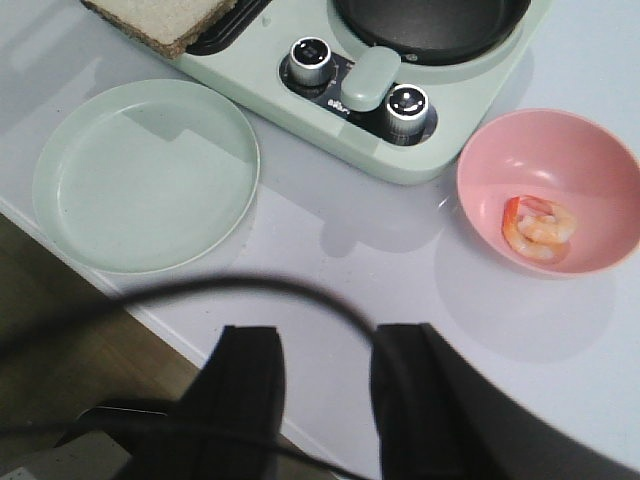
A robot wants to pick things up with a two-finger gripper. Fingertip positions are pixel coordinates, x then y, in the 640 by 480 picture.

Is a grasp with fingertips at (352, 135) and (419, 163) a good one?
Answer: No

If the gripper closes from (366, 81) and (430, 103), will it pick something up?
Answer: No

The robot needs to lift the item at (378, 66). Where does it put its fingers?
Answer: [[338, 85], [402, 108]]

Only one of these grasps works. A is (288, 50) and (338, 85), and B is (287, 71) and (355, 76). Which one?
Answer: A

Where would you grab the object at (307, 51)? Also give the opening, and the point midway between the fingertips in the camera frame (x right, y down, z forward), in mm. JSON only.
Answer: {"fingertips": [[276, 70], [347, 67]], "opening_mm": 56, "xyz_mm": [-4, -126, 390]}

